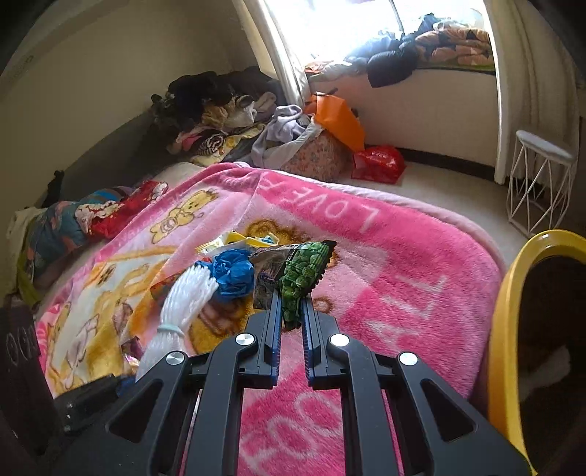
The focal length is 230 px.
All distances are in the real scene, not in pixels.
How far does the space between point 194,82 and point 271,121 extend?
2.400 ft

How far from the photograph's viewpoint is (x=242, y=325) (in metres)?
0.215

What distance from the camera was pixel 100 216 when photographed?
0.888 meters

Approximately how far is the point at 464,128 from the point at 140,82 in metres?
2.753

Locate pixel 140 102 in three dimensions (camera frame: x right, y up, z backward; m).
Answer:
(-1.513, 1.377, -1.542)

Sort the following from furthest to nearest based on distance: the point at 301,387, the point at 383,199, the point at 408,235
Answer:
the point at 383,199
the point at 408,235
the point at 301,387

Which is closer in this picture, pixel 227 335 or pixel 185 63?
pixel 227 335

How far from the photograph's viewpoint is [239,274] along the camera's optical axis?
234 mm

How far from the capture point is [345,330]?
18.0cm

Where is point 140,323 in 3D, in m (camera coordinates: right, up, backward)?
(-0.202, -0.110, -0.234)

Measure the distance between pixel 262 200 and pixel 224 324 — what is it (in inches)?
8.46

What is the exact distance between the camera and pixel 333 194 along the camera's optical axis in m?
0.343

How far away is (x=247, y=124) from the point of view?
59.14 inches

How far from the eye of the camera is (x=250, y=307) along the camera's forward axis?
23.2cm

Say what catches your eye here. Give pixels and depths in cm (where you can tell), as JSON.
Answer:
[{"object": "yellow-rimmed bin", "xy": [513, 311]}, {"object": "green pea snack packet", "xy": [303, 273], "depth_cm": 11.0}, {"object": "blue crumpled bag", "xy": [234, 273], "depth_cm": 23.7}]

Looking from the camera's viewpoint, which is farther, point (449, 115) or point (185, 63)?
point (185, 63)

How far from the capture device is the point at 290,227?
314 mm

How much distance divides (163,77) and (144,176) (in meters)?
1.113
